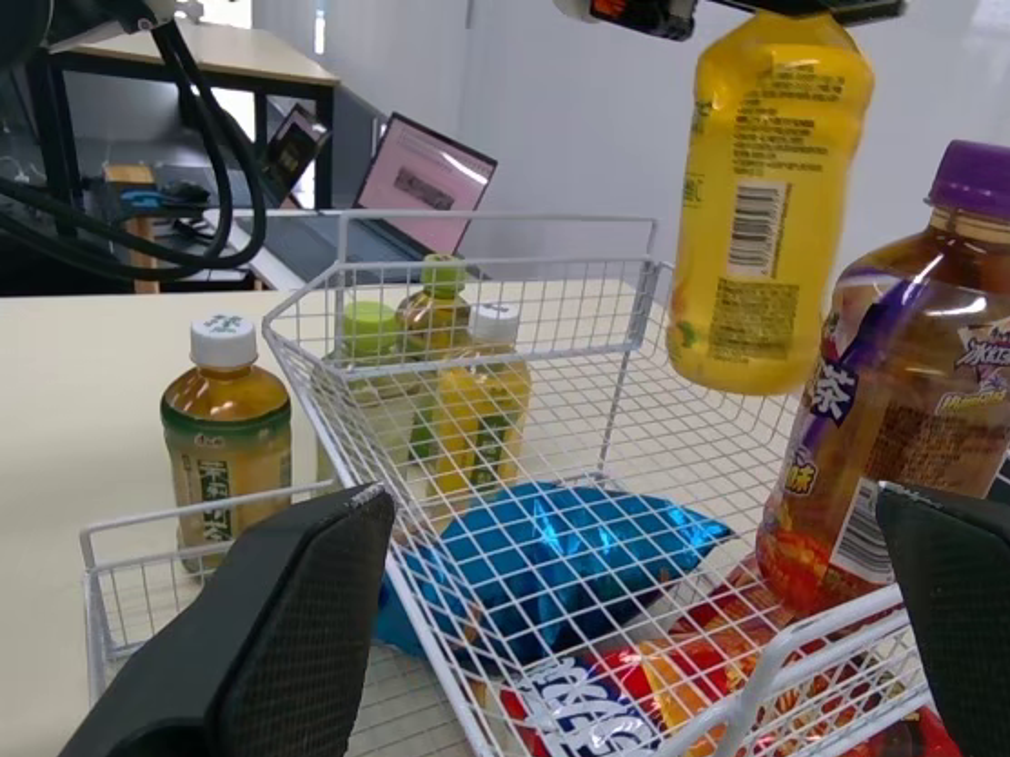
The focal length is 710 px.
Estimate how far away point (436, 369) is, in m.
0.366
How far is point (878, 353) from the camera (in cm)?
19.6
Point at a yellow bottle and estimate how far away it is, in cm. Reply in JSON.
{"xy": [785, 82], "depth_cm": 22.0}
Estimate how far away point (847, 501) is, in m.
0.213
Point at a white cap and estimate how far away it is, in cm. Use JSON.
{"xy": [224, 340], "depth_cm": 33.0}
